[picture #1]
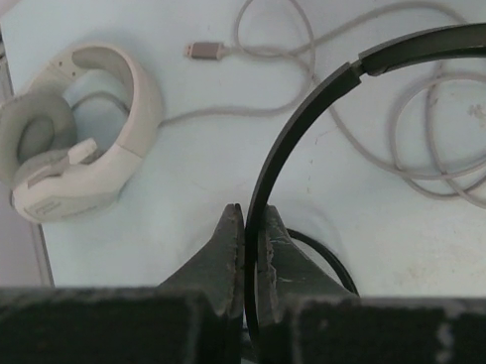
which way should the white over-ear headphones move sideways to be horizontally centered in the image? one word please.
right

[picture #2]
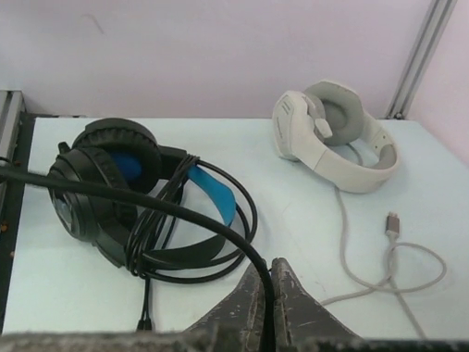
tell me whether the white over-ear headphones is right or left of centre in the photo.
right

